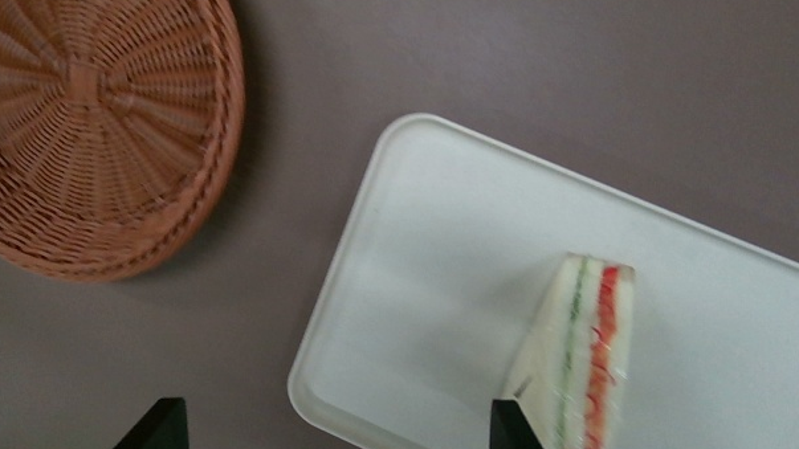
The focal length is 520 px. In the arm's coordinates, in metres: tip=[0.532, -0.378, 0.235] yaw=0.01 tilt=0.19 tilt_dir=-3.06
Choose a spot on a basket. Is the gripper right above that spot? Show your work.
Basket: pixel (100, 88)
Going straight down, the gripper lands at: (422, 257)
Offset right in the picture ≈ -0.249 m
Offset up in the picture ≈ 0.128 m
Picture right, in the arm's axes = (cos(yaw), sin(yaw)) = (cos(0.01), sin(0.01)) = (1.000, 0.010)
Picture up, in the arm's axes = (-sin(yaw), cos(yaw)) = (-0.010, 1.000)
Move = offset right × picture right + offset up × picture up = -0.249 × (1.000, 0.010) + 0.128 × (-0.010, 1.000) = (-0.250, 0.126) m
Goal = tip + move = (0.532, -0.378) + (-0.250, 0.126) = (0.282, -0.252) m
Length of the move = √((-0.250)² + 0.126²) = 0.280 m
Lined up (within 0.02 m)? 0.280 ≥ 0.02, so no
